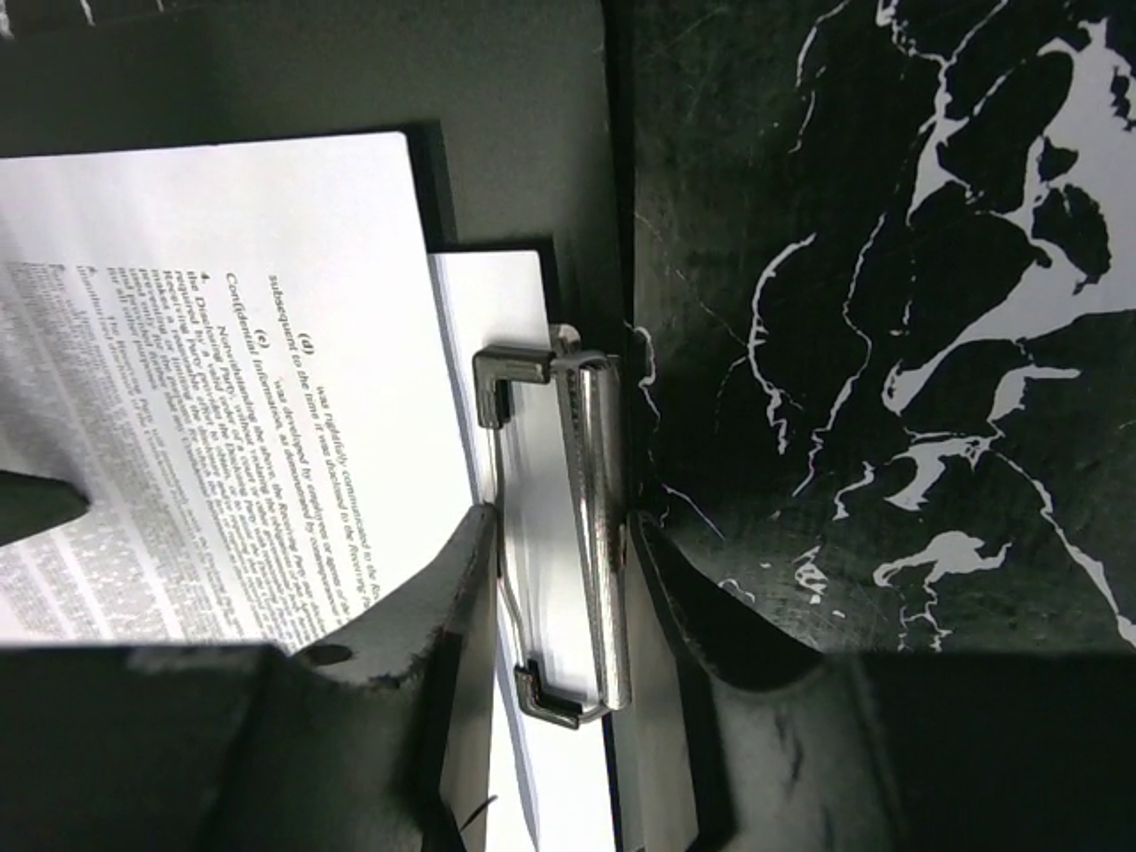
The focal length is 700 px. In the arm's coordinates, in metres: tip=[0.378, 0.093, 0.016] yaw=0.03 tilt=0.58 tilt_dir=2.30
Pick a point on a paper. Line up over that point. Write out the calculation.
Paper: at (222, 355)
Where the gripper would land: (568, 522)
Gap right in the image ≈ -0.096 m
Gap up in the image ≈ 0.025 m
Image right, in the arm's axes = (cos(yaw), sin(yaw)) = (cos(0.03), sin(0.03)) = (1.000, 0.030)
Image up, in the arm's axes = (-sin(yaw), cos(yaw)) = (-0.030, 1.000)
Move = gap right × image right + gap up × image up = -0.096 × (1.000, 0.030) + 0.025 × (-0.030, 1.000) = (-0.097, 0.022) m
Goal = tip + move = (0.378, 0.093) + (-0.097, 0.022) = (0.281, 0.115) m
Length of the move = √((-0.097)² + 0.022²) = 0.099 m
Lined up to begin with (within 0.02 m)? 0.099 ≥ 0.02, so no
